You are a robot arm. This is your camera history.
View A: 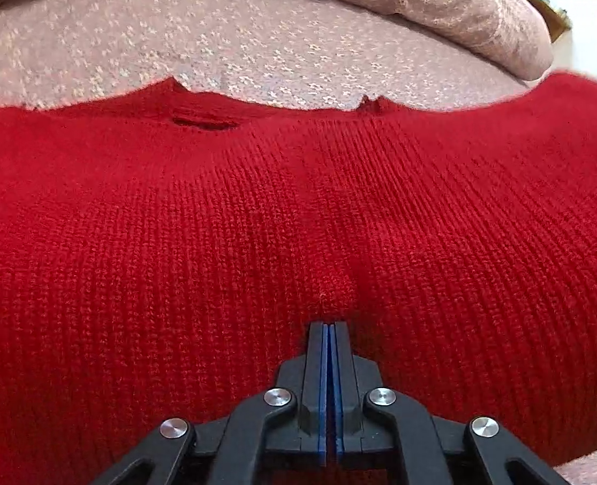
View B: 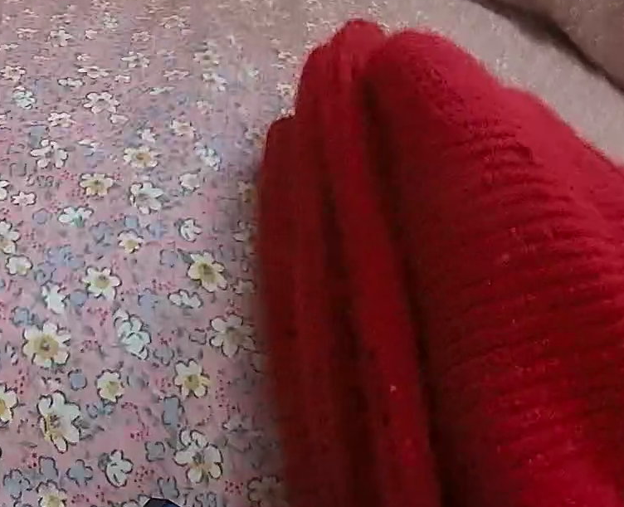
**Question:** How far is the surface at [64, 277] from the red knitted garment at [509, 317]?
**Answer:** 10.6 centimetres

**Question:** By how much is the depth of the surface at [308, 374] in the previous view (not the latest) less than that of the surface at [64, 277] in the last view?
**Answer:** 3.8 centimetres

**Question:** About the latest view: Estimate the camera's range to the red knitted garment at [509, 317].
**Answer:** 9.0 centimetres

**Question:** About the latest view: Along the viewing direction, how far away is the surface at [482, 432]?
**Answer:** 8.2 centimetres

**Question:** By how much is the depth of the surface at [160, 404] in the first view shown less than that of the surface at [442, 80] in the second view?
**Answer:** 2.7 centimetres

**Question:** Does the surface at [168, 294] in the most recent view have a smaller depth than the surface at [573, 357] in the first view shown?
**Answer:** no

